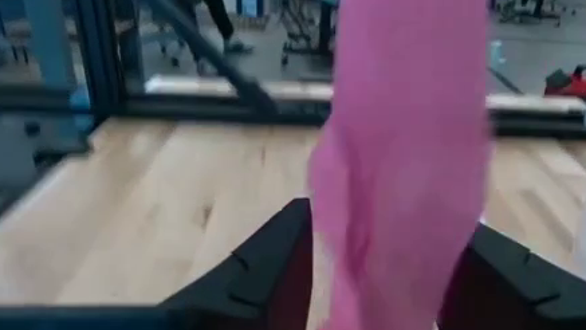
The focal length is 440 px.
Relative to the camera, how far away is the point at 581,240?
13.75 inches

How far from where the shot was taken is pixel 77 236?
394mm

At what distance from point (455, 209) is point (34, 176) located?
504mm

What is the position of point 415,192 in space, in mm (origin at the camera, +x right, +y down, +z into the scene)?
(23, 5, 81)

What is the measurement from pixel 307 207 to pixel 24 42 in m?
1.939

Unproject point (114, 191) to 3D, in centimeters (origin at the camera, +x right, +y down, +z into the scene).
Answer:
(-18.0, 2.6, 45.8)

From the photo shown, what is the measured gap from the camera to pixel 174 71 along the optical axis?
3061 mm

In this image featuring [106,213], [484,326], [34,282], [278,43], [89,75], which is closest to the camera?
[484,326]

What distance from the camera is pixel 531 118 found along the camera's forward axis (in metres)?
0.612

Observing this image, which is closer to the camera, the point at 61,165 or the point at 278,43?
the point at 61,165

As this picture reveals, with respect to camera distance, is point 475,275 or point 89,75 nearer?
point 475,275

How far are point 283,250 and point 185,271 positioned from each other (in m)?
0.299

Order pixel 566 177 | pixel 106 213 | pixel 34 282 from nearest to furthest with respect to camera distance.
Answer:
pixel 34 282, pixel 106 213, pixel 566 177

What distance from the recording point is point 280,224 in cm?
9.0

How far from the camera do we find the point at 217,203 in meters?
0.444

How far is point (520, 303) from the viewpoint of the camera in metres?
0.060

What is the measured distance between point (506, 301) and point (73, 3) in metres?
0.606

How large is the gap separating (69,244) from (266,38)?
12.012 feet

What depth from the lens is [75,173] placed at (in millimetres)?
486

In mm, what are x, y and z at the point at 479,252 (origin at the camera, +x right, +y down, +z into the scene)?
(33, 15, 75)

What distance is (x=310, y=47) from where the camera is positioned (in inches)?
137.60

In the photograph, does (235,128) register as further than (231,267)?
Yes

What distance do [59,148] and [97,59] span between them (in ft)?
0.429
